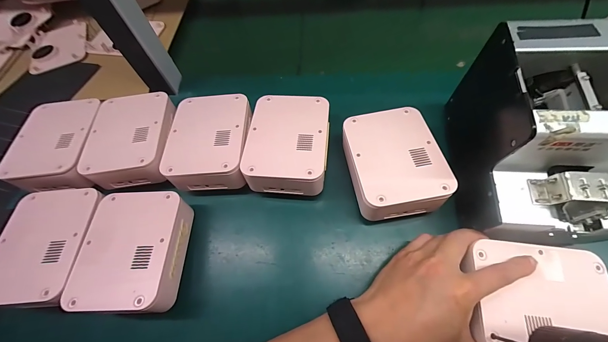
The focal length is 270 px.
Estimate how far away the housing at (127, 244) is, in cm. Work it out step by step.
Endpoints: (62, 308), (191, 207)
Actual size ≈ 18.5 cm
Size in pixels = √((191 - 62)² + (308 - 207)²) = 164 px
Distance = focal length · actual size / size in pixels = 270 · 18.5 / 164 = 30.5 cm
